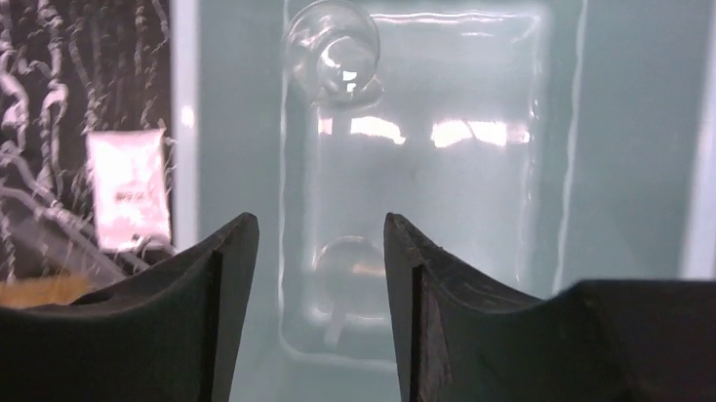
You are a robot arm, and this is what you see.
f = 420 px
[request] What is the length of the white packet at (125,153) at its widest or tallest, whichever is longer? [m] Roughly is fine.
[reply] 0.10 m
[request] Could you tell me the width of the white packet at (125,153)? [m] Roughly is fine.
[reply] 0.06 m
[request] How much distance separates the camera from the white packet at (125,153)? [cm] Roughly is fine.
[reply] 34 cm
